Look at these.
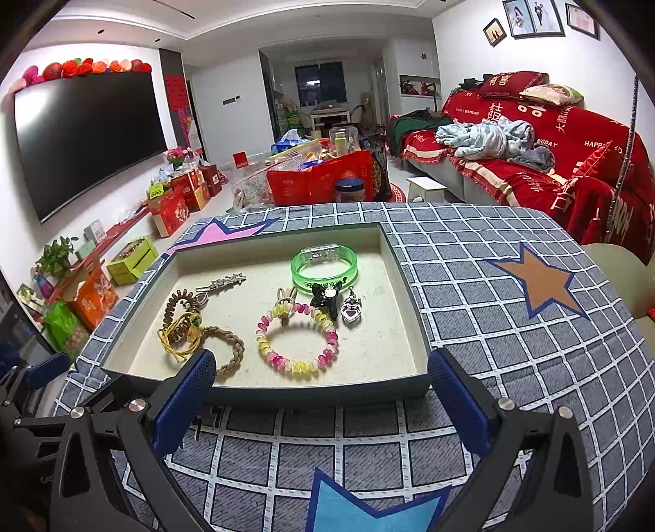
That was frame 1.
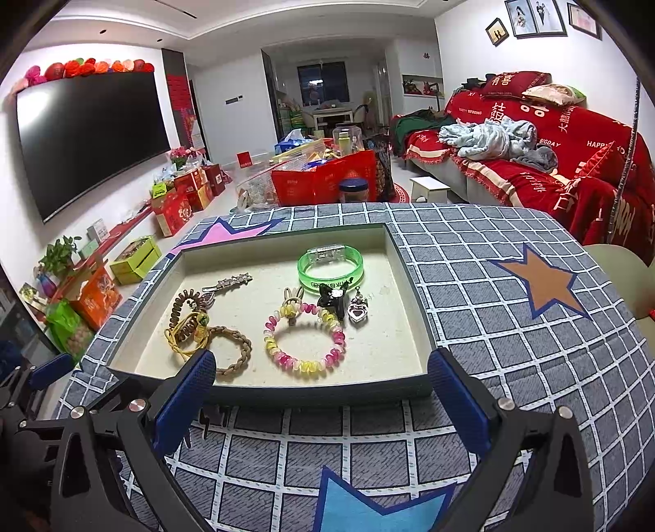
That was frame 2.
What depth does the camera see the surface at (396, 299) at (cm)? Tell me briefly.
Roughly 25 cm from the viewpoint.
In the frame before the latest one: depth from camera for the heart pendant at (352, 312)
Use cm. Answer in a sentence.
Its depth is about 23 cm.
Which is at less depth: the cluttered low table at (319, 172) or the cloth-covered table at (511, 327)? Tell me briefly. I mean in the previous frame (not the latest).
Going with the cloth-covered table.
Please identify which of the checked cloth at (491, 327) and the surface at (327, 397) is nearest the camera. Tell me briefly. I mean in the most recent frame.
Closer: the surface at (327, 397)
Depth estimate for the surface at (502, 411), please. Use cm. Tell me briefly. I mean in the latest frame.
5 cm, roughly.
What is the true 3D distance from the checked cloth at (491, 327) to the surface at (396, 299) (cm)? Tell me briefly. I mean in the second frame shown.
Straight line: 10 cm.
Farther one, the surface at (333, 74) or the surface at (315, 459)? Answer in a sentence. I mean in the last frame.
The surface at (333, 74) is farther.
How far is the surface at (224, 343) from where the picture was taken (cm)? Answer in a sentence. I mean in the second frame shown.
I'd estimate 23 cm.
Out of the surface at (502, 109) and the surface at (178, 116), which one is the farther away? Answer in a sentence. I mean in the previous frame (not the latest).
The farther one is the surface at (178, 116).
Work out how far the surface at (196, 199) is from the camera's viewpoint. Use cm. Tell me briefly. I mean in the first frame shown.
Around 228 cm.
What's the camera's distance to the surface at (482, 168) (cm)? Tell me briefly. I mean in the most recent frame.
Roughly 107 cm from the viewpoint.
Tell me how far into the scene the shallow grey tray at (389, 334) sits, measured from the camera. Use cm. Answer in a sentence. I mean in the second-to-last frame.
I'd estimate 21 cm.
